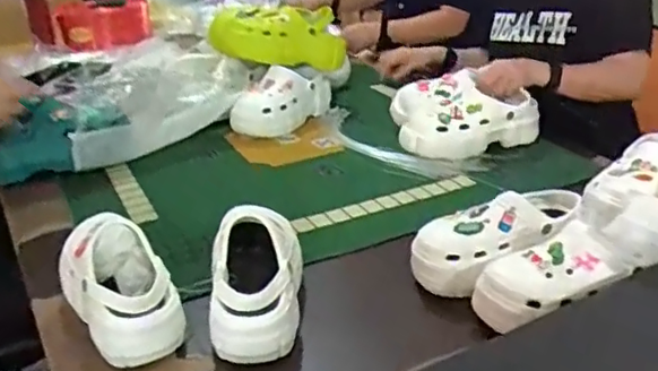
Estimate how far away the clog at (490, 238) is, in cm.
86.5
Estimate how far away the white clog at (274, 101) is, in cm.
138.5
